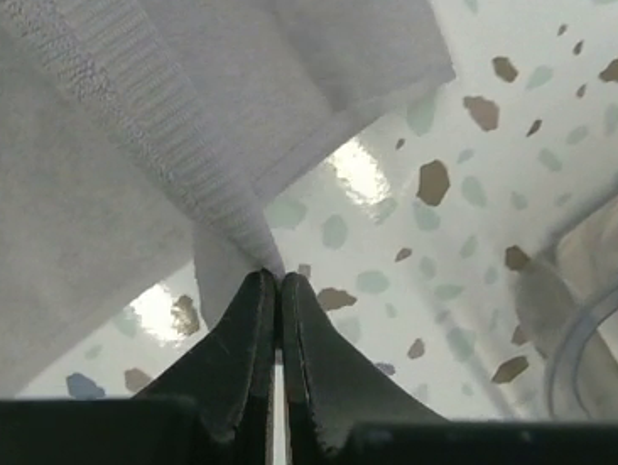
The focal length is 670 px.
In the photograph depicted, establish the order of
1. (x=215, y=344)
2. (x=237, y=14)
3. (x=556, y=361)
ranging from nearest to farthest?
(x=215, y=344) < (x=556, y=361) < (x=237, y=14)

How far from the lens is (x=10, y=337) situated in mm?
287

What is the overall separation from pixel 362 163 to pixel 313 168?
2.2cm

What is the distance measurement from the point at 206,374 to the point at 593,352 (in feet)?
1.005

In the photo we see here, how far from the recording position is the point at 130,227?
0.281 meters

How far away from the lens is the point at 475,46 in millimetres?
285

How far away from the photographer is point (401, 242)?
12.20 inches

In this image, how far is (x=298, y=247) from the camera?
30.1 centimetres

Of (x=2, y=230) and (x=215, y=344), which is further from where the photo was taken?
(x=2, y=230)

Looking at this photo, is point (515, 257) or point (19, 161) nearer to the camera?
point (19, 161)

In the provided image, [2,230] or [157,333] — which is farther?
[157,333]

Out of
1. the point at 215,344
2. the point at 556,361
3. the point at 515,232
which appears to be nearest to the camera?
the point at 215,344

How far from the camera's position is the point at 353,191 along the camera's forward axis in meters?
0.297

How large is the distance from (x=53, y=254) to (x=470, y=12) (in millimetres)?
204

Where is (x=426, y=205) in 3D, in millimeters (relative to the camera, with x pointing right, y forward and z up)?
(53, 306, 13)

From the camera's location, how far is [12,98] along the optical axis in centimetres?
25.4

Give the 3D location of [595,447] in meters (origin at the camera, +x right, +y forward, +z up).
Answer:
(0.014, 0.033, -0.011)

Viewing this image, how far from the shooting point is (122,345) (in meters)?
0.299

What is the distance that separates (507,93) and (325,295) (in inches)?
4.81

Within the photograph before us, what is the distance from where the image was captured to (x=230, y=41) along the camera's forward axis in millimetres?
263

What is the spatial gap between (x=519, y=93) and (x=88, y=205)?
0.636 feet

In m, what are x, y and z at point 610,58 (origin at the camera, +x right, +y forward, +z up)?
(0.136, 0.300, 0.078)

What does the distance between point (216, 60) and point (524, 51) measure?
134 millimetres
